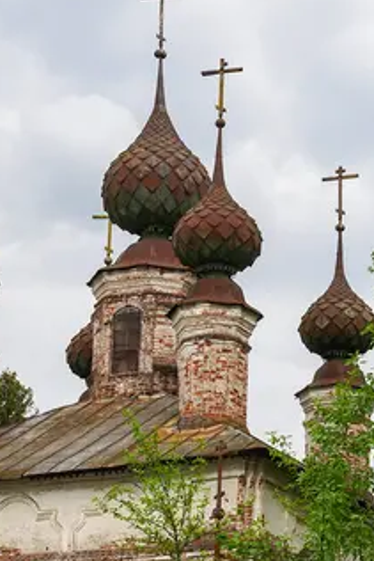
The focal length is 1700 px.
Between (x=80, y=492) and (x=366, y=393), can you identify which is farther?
(x=80, y=492)

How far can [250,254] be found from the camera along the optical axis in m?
21.7

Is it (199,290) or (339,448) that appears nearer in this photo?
(339,448)

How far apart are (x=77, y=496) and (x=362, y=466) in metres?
11.4

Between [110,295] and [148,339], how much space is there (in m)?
0.97

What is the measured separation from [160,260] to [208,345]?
3.18 m

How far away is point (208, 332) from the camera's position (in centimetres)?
2104

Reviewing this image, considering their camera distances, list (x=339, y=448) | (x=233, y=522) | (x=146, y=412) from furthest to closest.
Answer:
(x=146, y=412)
(x=233, y=522)
(x=339, y=448)

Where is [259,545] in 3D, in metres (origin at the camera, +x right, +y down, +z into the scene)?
(0.42, 1.53, 9.78)

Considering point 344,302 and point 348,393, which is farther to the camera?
point 344,302

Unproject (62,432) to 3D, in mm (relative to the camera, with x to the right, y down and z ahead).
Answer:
(-1624, 1983, 22174)

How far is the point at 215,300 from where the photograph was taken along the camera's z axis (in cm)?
2113

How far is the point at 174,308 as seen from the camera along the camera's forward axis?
2149 centimetres

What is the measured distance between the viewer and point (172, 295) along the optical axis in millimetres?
23589

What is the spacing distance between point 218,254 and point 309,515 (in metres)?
12.7

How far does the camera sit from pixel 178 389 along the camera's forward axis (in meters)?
22.2

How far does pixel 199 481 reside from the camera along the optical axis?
54.0 feet

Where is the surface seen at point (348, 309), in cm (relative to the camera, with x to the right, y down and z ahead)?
(233, 42, 2458)

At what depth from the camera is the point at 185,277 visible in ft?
77.7

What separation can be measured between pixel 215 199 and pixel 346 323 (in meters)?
3.48

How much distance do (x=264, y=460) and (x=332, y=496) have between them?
1037 cm

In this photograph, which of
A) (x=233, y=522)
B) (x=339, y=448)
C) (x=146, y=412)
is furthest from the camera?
(x=146, y=412)

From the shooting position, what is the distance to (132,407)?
73.4ft
